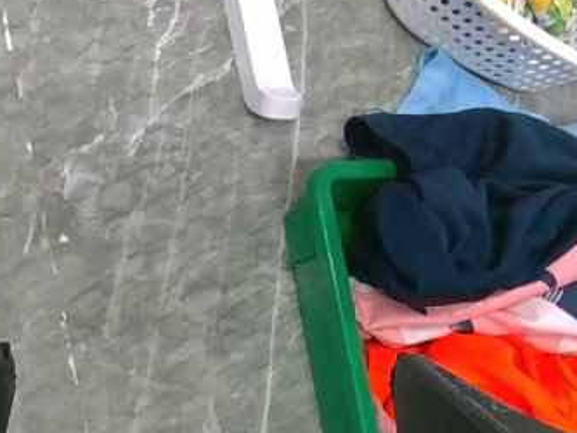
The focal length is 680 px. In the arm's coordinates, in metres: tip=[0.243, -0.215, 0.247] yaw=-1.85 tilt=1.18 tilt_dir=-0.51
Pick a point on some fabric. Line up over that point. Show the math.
Fabric: pixel (498, 193)
Spot straight below the gripper: (2, 414)
Offset right in the picture ≈ 0.263 m
Offset up in the picture ≈ 0.137 m
Picture right, in the arm's axes = (cos(yaw), sin(yaw)) = (cos(-1.85), sin(-1.85)) = (-0.276, -0.961)
Picture up, in the arm's axes = (-sin(yaw), cos(yaw)) = (0.961, -0.276)
Move = offset right × picture right + offset up × picture up = 0.263 × (-0.276, -0.961) + 0.137 × (0.961, -0.276) = (0.059, -0.291) m
Goal = tip + move = (0.243, -0.215) + (0.059, -0.291) = (0.302, -0.506) m
Length of the move = √(0.059² + (-0.291)²) = 0.297 m
Lined up before the move (within 0.02 m)? 0.297 ≥ 0.02, so no
